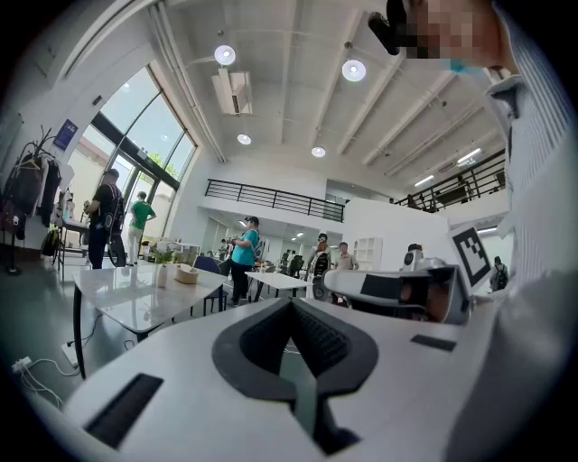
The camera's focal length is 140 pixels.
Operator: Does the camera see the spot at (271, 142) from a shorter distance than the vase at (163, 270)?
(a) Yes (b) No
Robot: (b) No
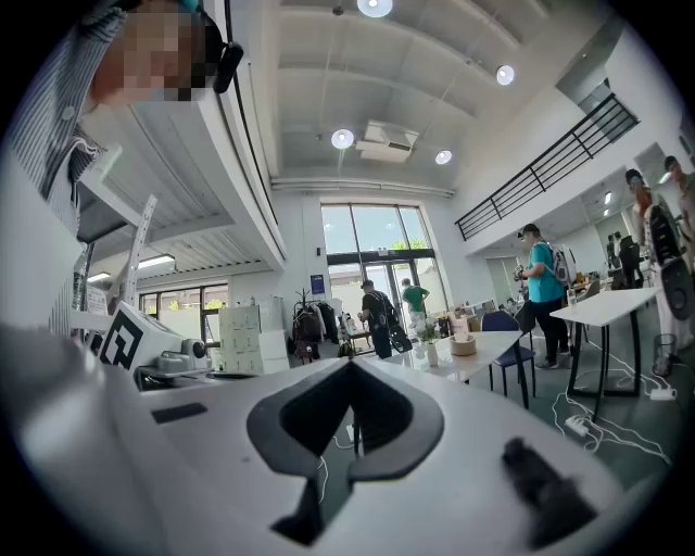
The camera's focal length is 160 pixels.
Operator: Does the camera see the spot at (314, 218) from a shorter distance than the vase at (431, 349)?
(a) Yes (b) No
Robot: (b) No
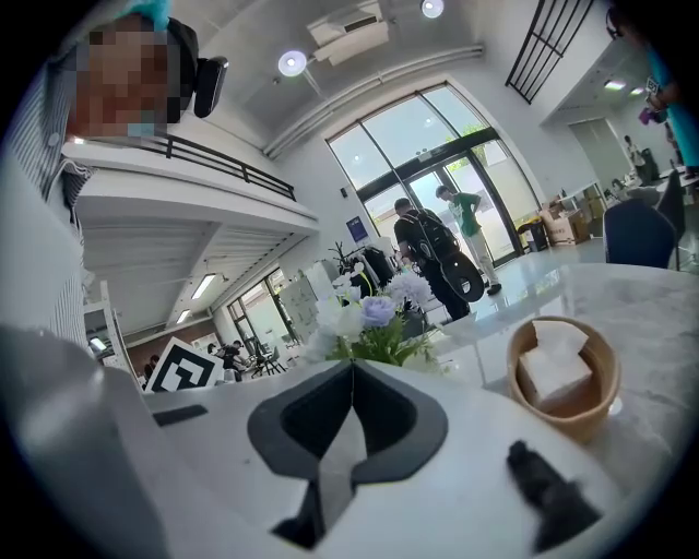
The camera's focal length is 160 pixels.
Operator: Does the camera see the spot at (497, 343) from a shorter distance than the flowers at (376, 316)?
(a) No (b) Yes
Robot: (a) No
